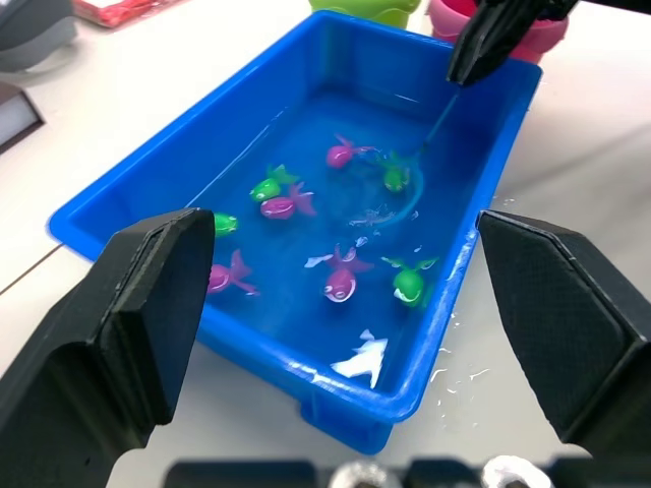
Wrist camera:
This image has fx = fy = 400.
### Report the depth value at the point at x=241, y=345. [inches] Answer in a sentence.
The point at x=241, y=345 lies at roughly 6.1 in from the camera.

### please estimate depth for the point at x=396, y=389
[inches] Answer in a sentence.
From the viewpoint of this photo, the point at x=396, y=389 is 5.8 in away.

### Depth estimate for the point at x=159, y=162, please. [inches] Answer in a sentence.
From where the picture was taken, the point at x=159, y=162 is about 8.9 in away.

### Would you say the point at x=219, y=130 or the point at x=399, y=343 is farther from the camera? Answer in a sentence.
In terms of distance to the camera, between the point at x=219, y=130 and the point at x=399, y=343 the larger belongs to the point at x=219, y=130.

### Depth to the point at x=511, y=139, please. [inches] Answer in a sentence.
The camera is separated from the point at x=511, y=139 by 8.9 in.

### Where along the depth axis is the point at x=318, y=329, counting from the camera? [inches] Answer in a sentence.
The distance between the lens and the point at x=318, y=329 is 8.6 in.

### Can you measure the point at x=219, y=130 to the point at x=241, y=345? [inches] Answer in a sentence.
Measured in 3D, the distance from the point at x=219, y=130 to the point at x=241, y=345 is 6.2 in.

